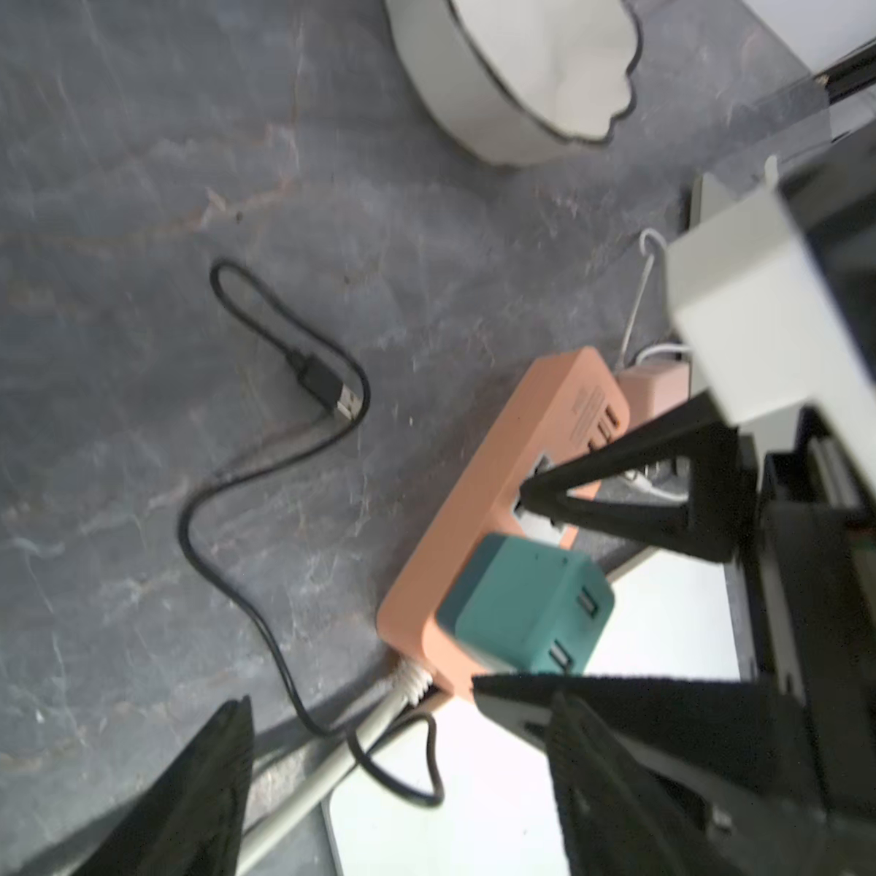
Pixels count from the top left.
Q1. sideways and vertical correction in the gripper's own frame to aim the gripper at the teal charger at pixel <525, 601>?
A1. right by 4.0 cm / down by 2.4 cm

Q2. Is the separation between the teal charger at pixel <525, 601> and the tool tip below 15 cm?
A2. yes

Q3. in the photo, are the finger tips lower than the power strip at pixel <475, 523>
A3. yes

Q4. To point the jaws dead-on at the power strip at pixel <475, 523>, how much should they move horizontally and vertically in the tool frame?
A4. right by 3.1 cm / down by 2.7 cm

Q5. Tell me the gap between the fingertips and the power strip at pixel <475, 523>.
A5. 10.7 cm

